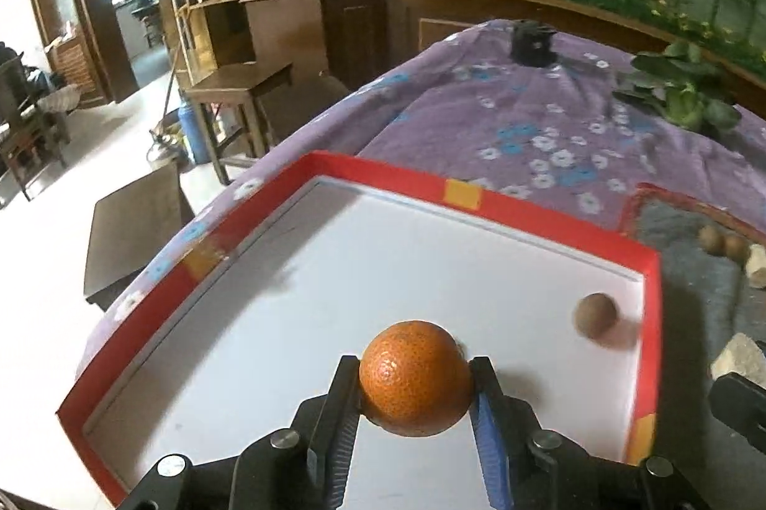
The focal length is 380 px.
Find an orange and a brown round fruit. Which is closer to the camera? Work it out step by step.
Orange: at (416, 378), depth ~ 9.5 cm
Brown round fruit: at (595, 313), depth ~ 18.2 cm
Depths: 9.5 < 18.2
Closer: orange
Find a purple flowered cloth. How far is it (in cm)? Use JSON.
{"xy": [547, 137], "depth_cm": 34.4}
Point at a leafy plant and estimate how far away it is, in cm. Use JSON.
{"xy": [674, 84], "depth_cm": 33.5}
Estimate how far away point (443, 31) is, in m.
1.219
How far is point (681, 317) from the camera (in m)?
0.208
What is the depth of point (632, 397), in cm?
16.6
